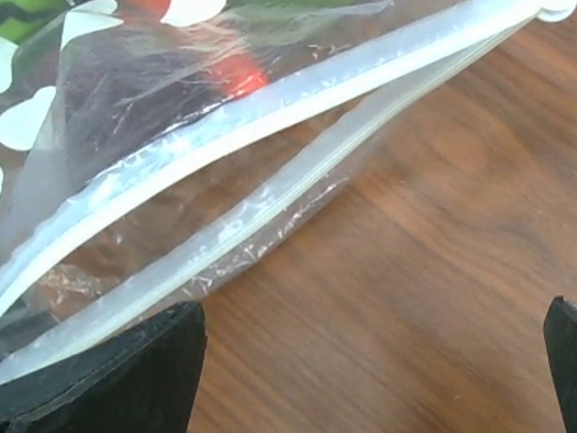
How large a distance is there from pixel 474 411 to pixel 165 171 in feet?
0.47

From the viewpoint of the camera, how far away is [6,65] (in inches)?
9.80

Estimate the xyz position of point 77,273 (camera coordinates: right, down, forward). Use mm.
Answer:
(-92, 26, 280)

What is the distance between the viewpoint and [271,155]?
0.889ft

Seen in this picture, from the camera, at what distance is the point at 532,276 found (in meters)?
0.22

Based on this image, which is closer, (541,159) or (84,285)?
(541,159)

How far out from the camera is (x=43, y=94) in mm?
242

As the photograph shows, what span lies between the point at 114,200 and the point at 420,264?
12.2 centimetres

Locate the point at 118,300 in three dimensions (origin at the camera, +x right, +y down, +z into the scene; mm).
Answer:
(-68, 34, 251)

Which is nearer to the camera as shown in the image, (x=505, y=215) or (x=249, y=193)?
(x=505, y=215)

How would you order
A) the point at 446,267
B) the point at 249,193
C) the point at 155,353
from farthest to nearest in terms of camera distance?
the point at 249,193, the point at 446,267, the point at 155,353

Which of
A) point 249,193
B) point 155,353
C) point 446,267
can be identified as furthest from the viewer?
point 249,193

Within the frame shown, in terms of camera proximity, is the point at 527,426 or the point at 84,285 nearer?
the point at 527,426

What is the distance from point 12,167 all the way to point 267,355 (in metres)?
0.12

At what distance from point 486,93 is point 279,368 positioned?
145 millimetres

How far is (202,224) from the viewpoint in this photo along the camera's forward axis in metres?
0.27

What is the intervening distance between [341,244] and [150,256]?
89 mm

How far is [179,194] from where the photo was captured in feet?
0.93

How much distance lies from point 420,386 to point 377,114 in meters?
0.11

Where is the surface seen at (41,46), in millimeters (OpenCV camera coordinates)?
(-94, -65, 247)

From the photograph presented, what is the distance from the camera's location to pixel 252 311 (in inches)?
10.16

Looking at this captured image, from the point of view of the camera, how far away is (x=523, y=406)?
213 millimetres

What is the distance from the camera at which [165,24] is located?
0.23 m
